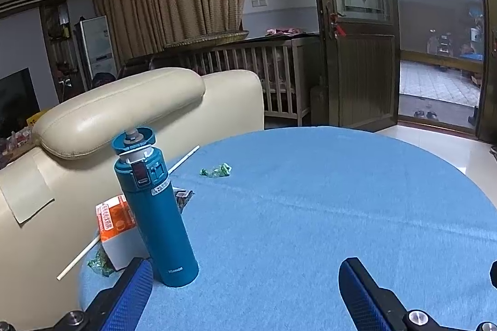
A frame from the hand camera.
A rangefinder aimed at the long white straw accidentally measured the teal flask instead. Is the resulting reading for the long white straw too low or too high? too low
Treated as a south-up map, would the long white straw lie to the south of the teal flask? yes
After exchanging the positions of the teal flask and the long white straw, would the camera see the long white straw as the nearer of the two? yes
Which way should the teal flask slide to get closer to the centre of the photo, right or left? right
